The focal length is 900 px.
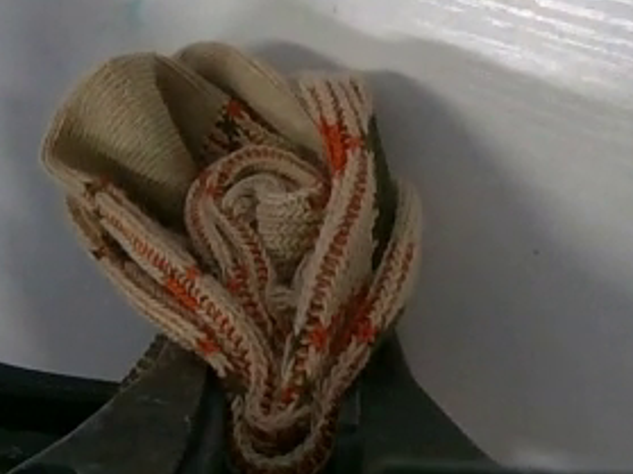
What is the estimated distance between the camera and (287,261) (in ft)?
0.425

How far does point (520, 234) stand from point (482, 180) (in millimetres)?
10

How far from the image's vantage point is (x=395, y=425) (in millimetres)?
90

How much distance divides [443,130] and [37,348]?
135mm

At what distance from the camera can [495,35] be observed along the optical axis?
13.2cm

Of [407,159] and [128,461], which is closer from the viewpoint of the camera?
[128,461]

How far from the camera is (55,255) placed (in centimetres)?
21.4

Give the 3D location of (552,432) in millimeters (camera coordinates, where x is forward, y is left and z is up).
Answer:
(147, -39, -32)

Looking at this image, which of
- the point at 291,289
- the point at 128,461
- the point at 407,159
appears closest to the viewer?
the point at 128,461

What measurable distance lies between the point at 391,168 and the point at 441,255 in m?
0.017

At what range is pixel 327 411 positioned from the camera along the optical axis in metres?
0.100

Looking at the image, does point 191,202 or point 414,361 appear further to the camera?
point 414,361

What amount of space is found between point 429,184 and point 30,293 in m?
0.121

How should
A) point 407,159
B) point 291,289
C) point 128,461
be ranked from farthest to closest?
1. point 407,159
2. point 291,289
3. point 128,461

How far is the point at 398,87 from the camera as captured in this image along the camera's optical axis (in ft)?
0.475

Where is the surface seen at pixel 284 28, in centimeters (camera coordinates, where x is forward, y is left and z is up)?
(15.5, 0.5, 3.6)

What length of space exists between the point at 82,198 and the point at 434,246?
0.188 ft

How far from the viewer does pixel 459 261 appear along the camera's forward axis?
148 mm

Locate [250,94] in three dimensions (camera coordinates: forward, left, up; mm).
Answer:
(143, 11, 23)

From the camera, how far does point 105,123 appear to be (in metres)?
0.139

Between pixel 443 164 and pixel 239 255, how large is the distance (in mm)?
38

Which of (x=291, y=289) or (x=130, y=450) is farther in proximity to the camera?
(x=291, y=289)

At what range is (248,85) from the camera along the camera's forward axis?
143 millimetres
